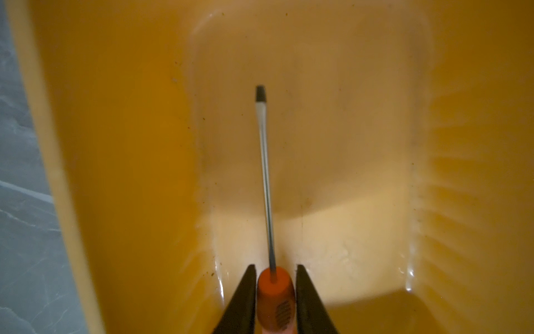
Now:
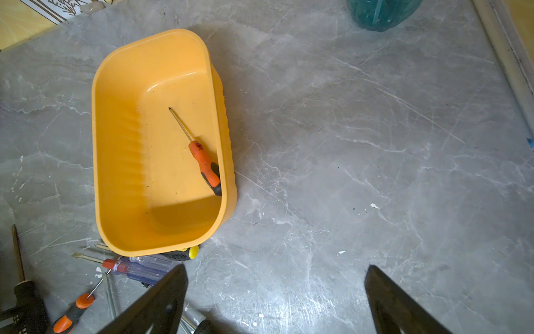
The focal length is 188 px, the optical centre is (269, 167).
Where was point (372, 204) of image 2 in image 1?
out of view
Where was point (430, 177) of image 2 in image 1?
out of view
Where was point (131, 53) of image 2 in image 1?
out of view
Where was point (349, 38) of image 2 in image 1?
out of view
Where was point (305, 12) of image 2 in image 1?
out of view
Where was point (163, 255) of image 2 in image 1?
out of view
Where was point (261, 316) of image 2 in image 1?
out of view
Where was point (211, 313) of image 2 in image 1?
out of view
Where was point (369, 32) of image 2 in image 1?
out of view
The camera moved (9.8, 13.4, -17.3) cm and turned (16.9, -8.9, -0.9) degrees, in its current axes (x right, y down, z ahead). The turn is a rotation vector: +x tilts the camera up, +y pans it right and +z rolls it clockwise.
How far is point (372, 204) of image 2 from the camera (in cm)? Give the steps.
In image 1: out of view, so can't triangulate
Estimated depth: about 23.8 cm
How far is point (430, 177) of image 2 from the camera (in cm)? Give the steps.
In image 1: out of view, so can't triangulate
Estimated depth: about 23.2 cm
